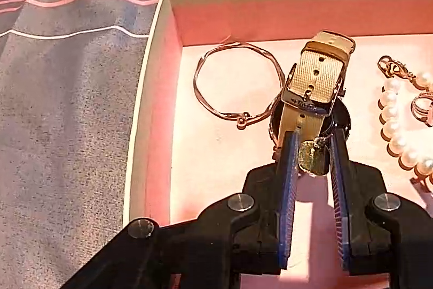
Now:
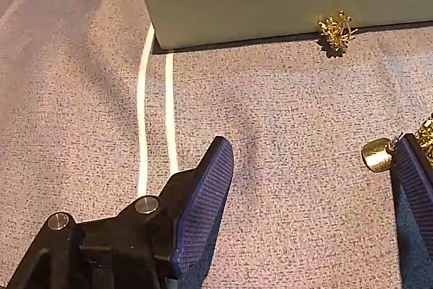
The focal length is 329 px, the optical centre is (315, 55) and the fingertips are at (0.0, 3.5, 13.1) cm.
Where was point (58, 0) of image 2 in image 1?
[30, 165]
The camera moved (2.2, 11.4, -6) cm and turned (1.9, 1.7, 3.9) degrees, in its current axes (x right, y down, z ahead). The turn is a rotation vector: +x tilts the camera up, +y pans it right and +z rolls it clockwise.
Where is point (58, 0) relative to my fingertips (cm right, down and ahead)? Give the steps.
In image 1: (30, 165)
Lens distortion: too large to triangulate
Depth ≈ 17.3 cm
Right of the camera ≈ -17.7 cm
Down from the camera ≈ -3.8 cm
From the fingertips = (right, down, depth) - fingertips = (-17.7, -3.8, 17.3) - (0.0, 3.5, 13.1) = (-17.7, -7.3, 4.2) cm
Between the fingers? no
